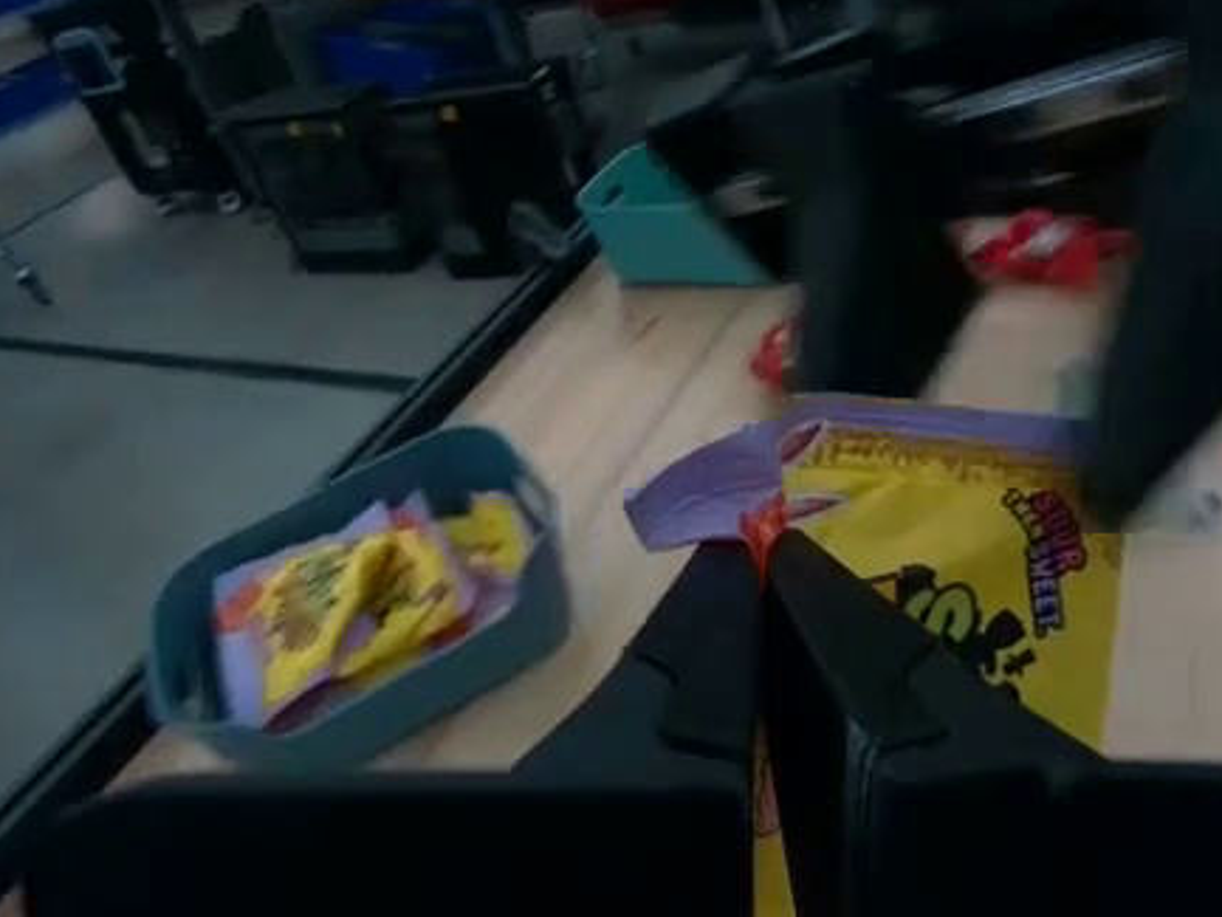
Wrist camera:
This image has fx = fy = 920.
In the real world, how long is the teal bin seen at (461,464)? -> Estimated 154 mm.
